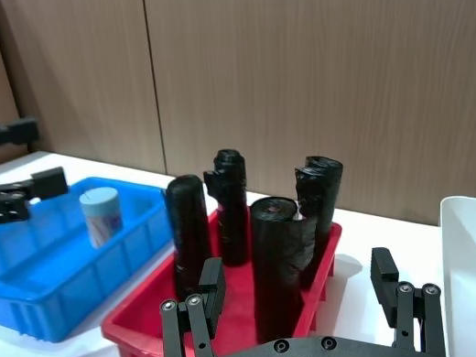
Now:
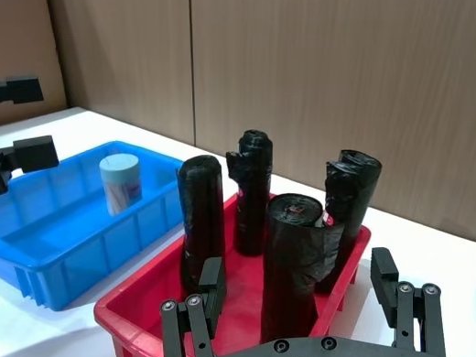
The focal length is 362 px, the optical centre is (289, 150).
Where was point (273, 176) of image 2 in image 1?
[247, 189]
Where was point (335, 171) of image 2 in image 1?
[303, 176]
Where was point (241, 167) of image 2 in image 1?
[218, 184]
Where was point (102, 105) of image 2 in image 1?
[68, 147]
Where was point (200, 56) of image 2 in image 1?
[164, 88]
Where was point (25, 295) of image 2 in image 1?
[21, 333]
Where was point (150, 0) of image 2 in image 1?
[109, 40]
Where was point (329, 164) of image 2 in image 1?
[297, 170]
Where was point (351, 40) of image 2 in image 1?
[303, 60]
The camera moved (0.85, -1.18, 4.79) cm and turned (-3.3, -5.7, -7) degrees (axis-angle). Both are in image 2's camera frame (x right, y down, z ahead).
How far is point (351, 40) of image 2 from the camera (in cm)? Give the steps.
Same point in image 1: (303, 60)
Lens distortion: small
Corrected for the turn = (303, 60) rotated by (3.3, 5.7, 7) degrees = (352, 41)
Disparity in x = 352 - 351 = 1 px, too small to triangulate
Estimated depth ≈ 52.3 cm
